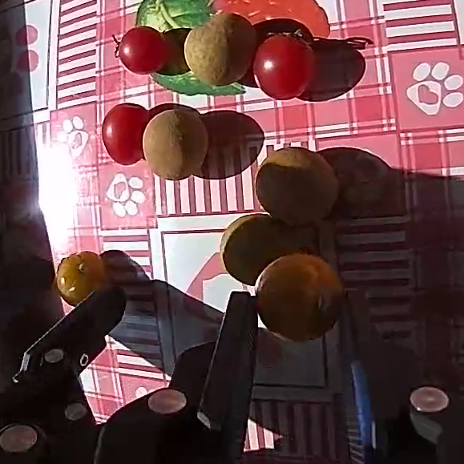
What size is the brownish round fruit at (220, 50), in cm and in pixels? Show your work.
Real span ≈ 2.6 cm
Edge pixels: (191, 70), (254, 29)
Span in the image = sqrt((254 - 191)^2 + (70 - 29)^2) = 75 px
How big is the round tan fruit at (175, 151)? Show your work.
Real span ≈ 2.6 cm
Edge pixels: (175, 106), (175, 179)
Span in the image = 179 - 106 = 73 px
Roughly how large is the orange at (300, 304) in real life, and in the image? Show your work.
Real span ≈ 2.1 cm
Edge pixels: (293, 254), (306, 340)
Span in the image = sqrt((306 - 293)^2 + (340 - 254)^2) = 87 px
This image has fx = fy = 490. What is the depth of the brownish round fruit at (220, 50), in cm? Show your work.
Distance from the camera = focal length * real span / span in the image = 490 * 2.6 / 75 = 17.0 cm
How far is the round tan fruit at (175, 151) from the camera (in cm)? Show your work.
Distance from the camera = focal length * real span / span in the image = 490 * 2.6 / 73 = 17.5 cm
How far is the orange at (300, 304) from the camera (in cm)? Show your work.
Distance from the camera = focal length * real span / span in the image = 490 * 2.1 / 87 = 11.8 cm
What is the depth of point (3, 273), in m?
0.22
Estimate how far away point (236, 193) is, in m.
0.18
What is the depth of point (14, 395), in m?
0.13
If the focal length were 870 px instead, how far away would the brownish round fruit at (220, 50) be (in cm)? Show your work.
Distance from the camera = focal length * real span / span in the image = 870 * 2.6 / 75 = 30.2 cm
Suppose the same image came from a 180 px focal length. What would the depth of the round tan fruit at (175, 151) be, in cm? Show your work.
Distance from the camera = focal length * real span / span in the image = 180 * 2.6 / 73 = 6.4 cm
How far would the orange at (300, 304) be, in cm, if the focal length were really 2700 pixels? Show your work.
Distance from the camera = focal length * real span / span in the image = 2700 * 2.1 / 87 = 65.2 cm
